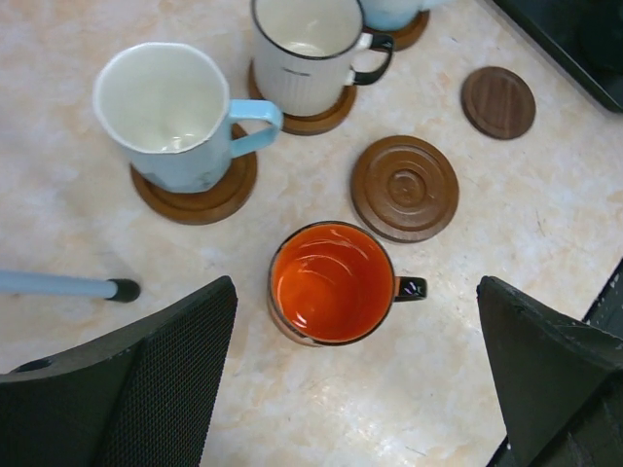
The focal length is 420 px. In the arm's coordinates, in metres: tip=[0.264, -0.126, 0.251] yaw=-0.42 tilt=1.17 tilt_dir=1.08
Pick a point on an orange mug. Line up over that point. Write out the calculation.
Orange mug: at (336, 286)
Where the gripper would land: (313, 331)
Offset right in the image ≈ 0.019 m
Offset up in the image ≈ 0.039 m
Image right, in the arm's axes = (cos(yaw), sin(yaw)) = (cos(-0.42), sin(-0.42)) = (0.913, -0.408)
Image up, in the arm's axes = (-sin(yaw), cos(yaw)) = (0.408, 0.913)
Move = offset right × image right + offset up × image up = 0.019 × (0.913, -0.408) + 0.039 × (0.408, 0.913) = (0.033, 0.028) m
New position = tip + move = (0.264, -0.126) + (0.033, 0.028) = (0.297, -0.098) m
Distance to move = √(0.033² + 0.028²) = 0.043 m
Already lined up (within 0.02 m)? 0.043 ≥ 0.02, so no
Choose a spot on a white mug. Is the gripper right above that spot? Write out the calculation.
White mug: at (167, 111)
Where the gripper would land: (313, 331)
Offset right in the image ≈ -0.127 m
Offset up in the image ≈ 0.168 m
Image right, in the arm's axes = (cos(yaw), sin(yaw)) = (cos(-0.42), sin(-0.42)) = (0.913, -0.408)
Image up, in the arm's axes = (-sin(yaw), cos(yaw)) = (0.408, 0.913)
Move = offset right × image right + offset up × image up = -0.127 × (0.913, -0.408) + 0.168 × (0.408, 0.913) = (-0.047, 0.205) m
New position = tip + move = (0.264, -0.126) + (-0.047, 0.205) = (0.217, 0.079) m
Distance to move = √((-0.047)² + 0.205²) = 0.210 m
Lined up (within 0.02 m)? 0.210 ≥ 0.02, so no
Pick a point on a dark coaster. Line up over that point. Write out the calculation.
Dark coaster: at (405, 182)
Where the gripper would land: (313, 331)
Offset right in the image ≈ 0.086 m
Offset up in the image ≈ 0.146 m
Image right, in the arm's axes = (cos(yaw), sin(yaw)) = (cos(-0.42), sin(-0.42)) = (0.913, -0.408)
Image up, in the arm's axes = (-sin(yaw), cos(yaw)) = (0.408, 0.913)
Move = offset right × image right + offset up × image up = 0.086 × (0.913, -0.408) + 0.146 × (0.408, 0.913) = (0.138, 0.098) m
New position = tip + move = (0.264, -0.126) + (0.138, 0.098) = (0.402, -0.028) m
Distance to move = √(0.138² + 0.098²) = 0.169 m
Already lined up (within 0.02 m)? 0.169 ≥ 0.02, so no
